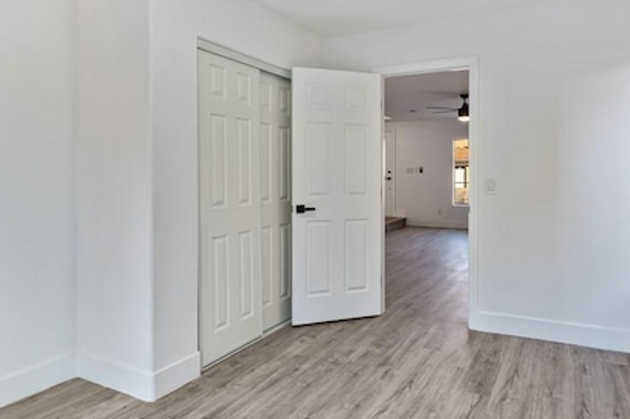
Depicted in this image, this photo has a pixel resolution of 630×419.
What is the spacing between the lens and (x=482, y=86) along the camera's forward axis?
3.31m

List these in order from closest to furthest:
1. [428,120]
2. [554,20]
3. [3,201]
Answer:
[3,201] → [554,20] → [428,120]

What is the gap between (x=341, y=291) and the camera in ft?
12.5

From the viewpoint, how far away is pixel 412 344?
3.24 meters

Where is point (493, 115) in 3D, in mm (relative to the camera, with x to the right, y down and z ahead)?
(1387, -733, 3289)

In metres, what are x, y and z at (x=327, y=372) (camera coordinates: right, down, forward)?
(0.09, 1.01, 2.86)

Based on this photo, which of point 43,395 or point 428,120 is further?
point 428,120

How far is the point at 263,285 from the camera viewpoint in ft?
11.5

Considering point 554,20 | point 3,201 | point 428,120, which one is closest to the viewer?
point 3,201

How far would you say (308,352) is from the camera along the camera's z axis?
3.19m

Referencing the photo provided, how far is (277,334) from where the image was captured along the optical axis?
3569 mm

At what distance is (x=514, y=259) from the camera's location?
3303mm

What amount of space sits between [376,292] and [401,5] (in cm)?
236

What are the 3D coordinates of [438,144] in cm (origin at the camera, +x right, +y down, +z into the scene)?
(282, -149, 980)

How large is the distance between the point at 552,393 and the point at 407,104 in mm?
6082

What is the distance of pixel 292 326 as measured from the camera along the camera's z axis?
3712 millimetres

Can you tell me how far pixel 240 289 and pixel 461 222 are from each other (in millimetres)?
7382

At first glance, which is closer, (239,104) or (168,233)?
(168,233)

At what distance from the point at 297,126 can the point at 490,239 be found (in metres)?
1.77

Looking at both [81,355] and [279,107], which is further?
[279,107]

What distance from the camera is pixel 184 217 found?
2.71m

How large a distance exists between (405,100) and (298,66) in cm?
407

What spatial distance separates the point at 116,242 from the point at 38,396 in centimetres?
94
